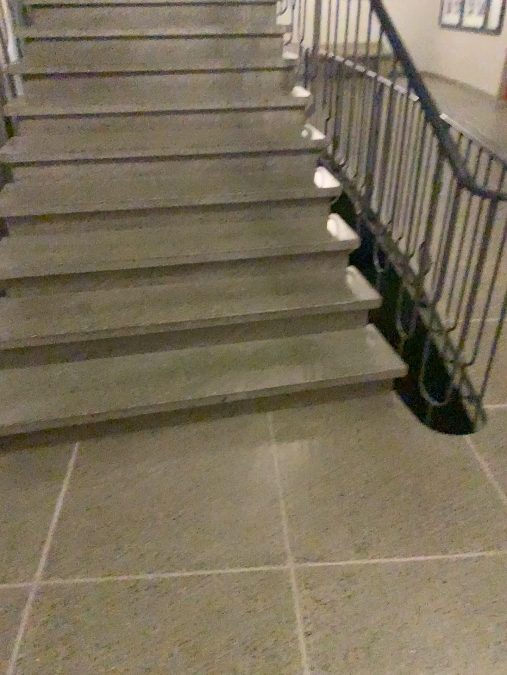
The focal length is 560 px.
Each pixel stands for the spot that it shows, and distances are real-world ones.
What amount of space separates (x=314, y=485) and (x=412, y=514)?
0.33m

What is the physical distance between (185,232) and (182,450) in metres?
1.04

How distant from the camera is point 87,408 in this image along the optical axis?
6.83ft

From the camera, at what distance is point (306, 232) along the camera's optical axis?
104 inches

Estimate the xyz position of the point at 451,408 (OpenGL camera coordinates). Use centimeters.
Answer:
(76, -30, -213)

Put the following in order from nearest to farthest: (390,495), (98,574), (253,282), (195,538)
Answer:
(98,574) < (195,538) < (390,495) < (253,282)

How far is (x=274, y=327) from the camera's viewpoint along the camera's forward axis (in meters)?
2.45

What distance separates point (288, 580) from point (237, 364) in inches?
35.8

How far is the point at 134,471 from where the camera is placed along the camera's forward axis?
1.96m

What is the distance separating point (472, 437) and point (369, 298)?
2.35ft

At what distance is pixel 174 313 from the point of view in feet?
7.75

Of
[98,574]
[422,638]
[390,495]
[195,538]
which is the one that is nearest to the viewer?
[422,638]

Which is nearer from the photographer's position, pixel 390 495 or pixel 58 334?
pixel 390 495

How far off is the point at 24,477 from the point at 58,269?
0.93m

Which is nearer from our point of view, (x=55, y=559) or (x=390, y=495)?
(x=55, y=559)

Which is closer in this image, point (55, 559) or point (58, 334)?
point (55, 559)

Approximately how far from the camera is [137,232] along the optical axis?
2.55 meters

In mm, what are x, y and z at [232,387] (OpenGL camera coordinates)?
(-76, -219, -2143)

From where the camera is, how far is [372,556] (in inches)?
65.2

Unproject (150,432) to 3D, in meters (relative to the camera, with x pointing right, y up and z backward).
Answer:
(-0.39, -0.39, -2.13)

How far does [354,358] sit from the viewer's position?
233 cm

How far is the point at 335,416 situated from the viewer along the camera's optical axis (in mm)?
2221

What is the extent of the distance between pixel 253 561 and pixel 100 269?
1.43 metres
